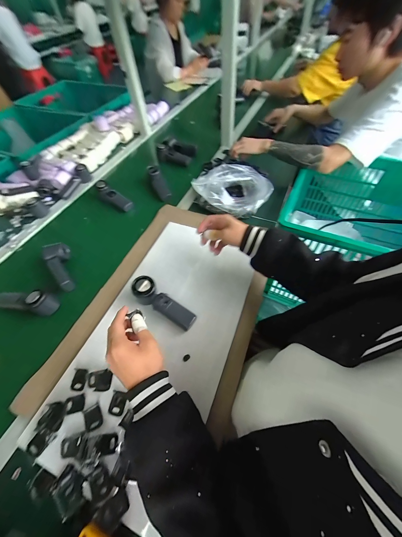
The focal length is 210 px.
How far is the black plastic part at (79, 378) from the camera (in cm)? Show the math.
Opposite edges: (83, 368), (75, 391)
True size ≈ 4.8 cm
Size in pixels = √((83 - 75)² + (391 - 368)²) = 24 px
Distance = focal length · true size / size in pixels = 210 · 4.8 / 24 = 42.0 cm
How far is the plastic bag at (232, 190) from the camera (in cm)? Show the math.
Opposite edges: (191, 181), (269, 198)
True size ≈ 25.3 cm
Size in pixels = √((269 - 191)² + (198 - 181)²) = 80 px
Distance = focal length · true size / size in pixels = 210 · 25.3 / 80 = 66.4 cm
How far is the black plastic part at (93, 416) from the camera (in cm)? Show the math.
Opposite edges: (93, 405), (93, 430)
True size ≈ 4.6 cm
Size in pixels = 430 - 405 = 25 px
Distance = focal length · true size / size in pixels = 210 · 4.6 / 25 = 38.6 cm
